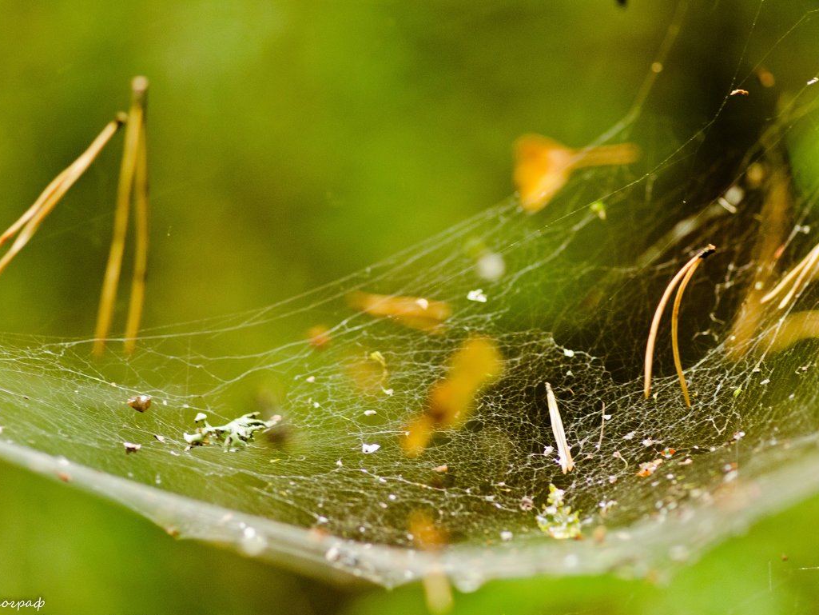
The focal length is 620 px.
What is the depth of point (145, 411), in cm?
9.8
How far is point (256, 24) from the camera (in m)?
0.116
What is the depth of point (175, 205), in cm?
11.8
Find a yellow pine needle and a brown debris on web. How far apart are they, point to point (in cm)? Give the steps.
Yellow pine needle: pixel (121, 213), depth: about 11.8 cm
Brown debris on web: pixel (675, 307), depth: about 9.6 cm
Offset across the image: about 9.9 cm
Depth offset = 11.8 - 9.6 = 2.2 cm
Straight-line distance = sqrt(offset across the image^2 + depth offset^2) = sqrt(9.9^2 + 2.2^2) = 10.1 cm
